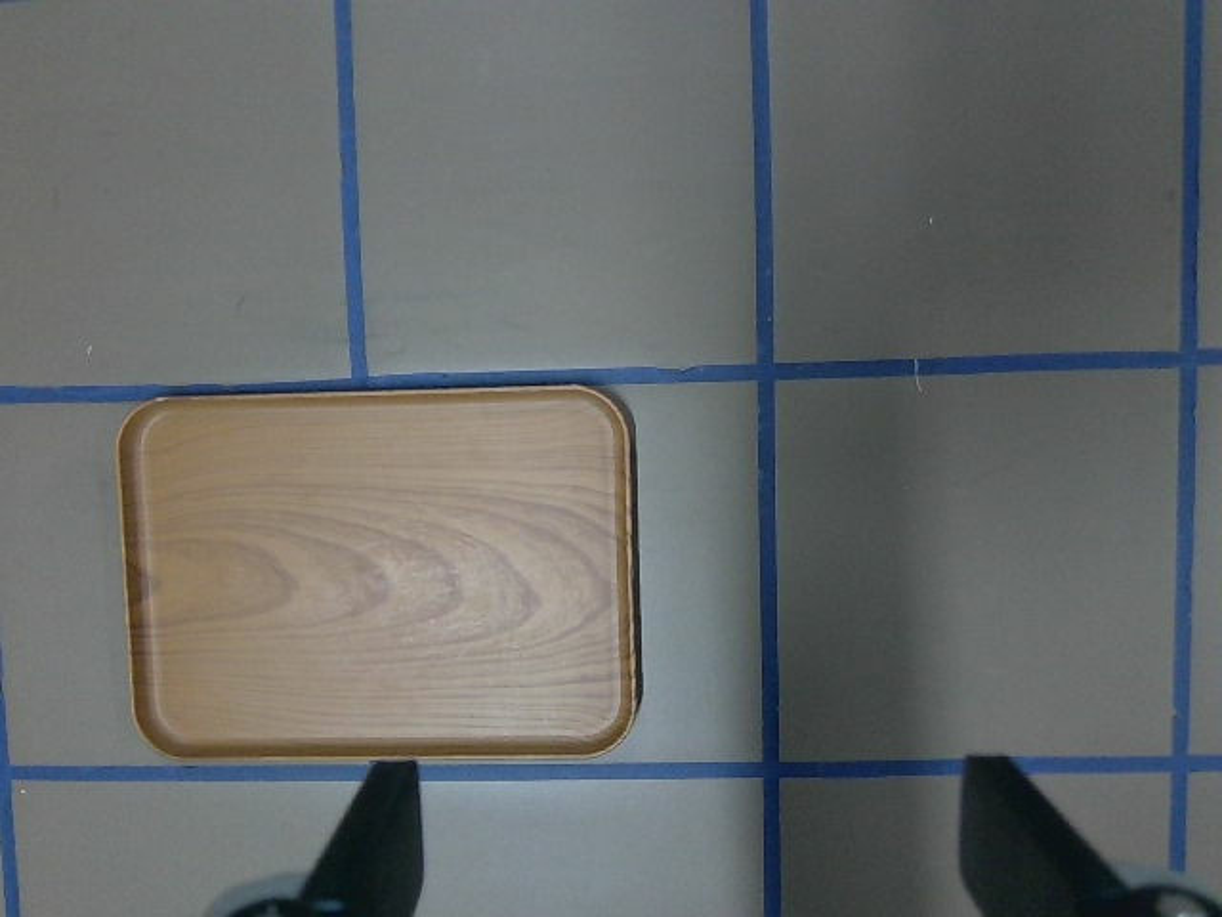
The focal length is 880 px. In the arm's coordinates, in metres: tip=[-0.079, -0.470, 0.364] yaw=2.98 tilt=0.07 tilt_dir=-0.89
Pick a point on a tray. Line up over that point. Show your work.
Tray: pixel (375, 574)
Where the gripper would land: (671, 522)
Gap right in the image: about -0.180 m
Gap up in the image: about -0.030 m
Image right, in the arm's axes = (cos(yaw), sin(yaw)) = (cos(2.98), sin(2.98)) = (-0.987, 0.161)
Image up, in the arm's axes = (-sin(yaw), cos(yaw)) = (-0.161, -0.987)
Move = gap right * image right + gap up * image up = -0.180 * (-0.987, 0.161) + (-0.030) * (-0.161, -0.987) = (0.182, 0.001) m
Goal = tip + move = (-0.079, -0.470) + (0.182, 0.001) = (0.103, -0.469) m
Distance to move = sqrt(0.182^2 + 0.001^2) = 0.182 m
Lined up to begin with (within 0.02 m)? 0.182 >= 0.02, so no
